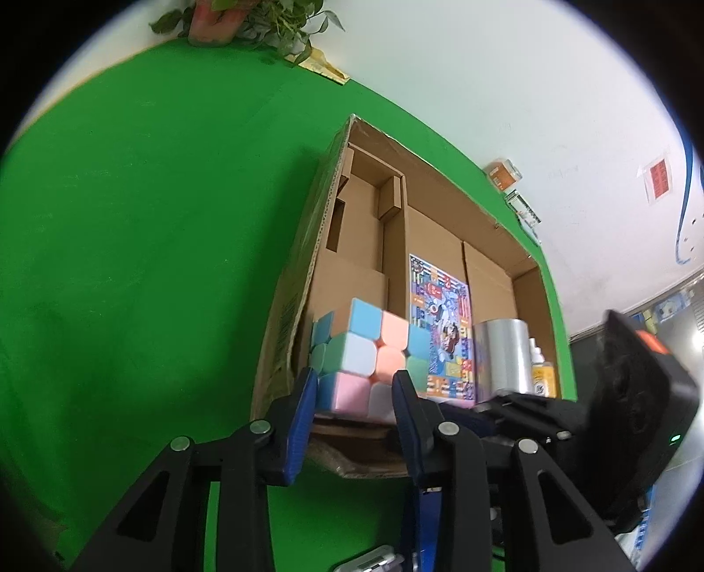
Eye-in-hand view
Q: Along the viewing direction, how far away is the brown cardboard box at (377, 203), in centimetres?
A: 26.3 cm
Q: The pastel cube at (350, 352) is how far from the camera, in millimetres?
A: 120 mm
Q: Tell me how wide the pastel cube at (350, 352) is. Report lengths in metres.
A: 0.024 m
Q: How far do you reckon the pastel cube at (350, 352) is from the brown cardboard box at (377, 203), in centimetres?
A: 19.1 cm
